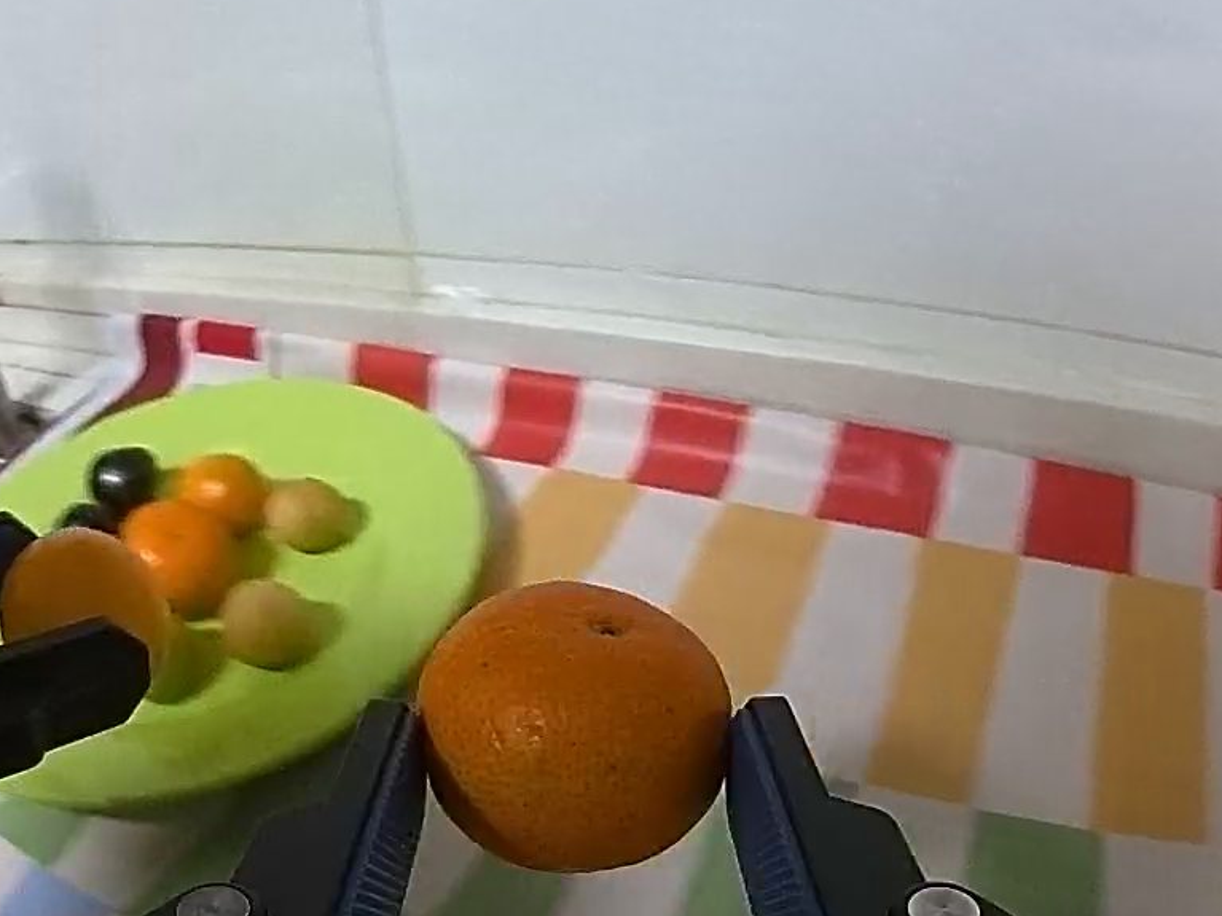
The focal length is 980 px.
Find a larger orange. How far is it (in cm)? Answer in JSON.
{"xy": [574, 712], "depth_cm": 11.1}
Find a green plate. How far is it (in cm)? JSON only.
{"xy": [397, 583], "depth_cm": 31.1}
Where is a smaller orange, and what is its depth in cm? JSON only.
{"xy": [176, 540], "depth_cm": 30.1}
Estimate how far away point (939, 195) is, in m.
0.311
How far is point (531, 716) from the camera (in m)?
0.111
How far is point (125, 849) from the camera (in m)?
0.243
